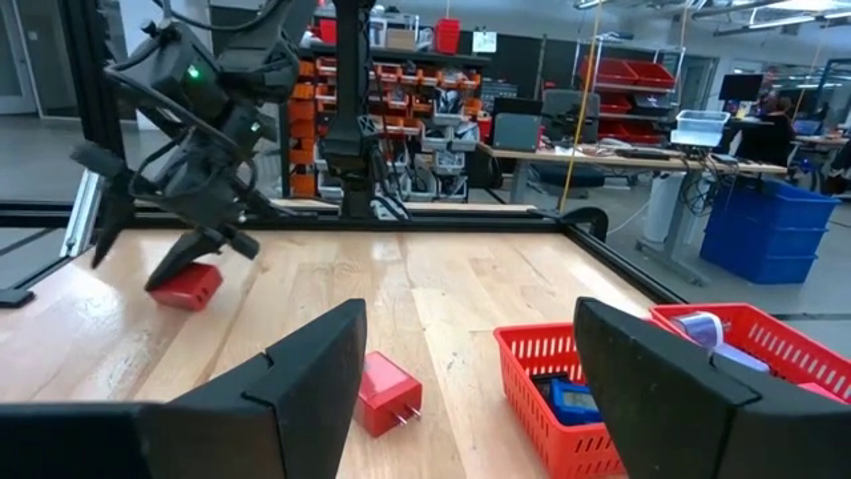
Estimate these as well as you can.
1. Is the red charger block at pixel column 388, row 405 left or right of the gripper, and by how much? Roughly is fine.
0.04 meters left
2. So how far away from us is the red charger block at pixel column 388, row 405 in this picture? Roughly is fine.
0.31 meters
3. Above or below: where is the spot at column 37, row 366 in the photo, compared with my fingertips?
below
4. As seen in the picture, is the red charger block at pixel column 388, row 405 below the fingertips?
yes
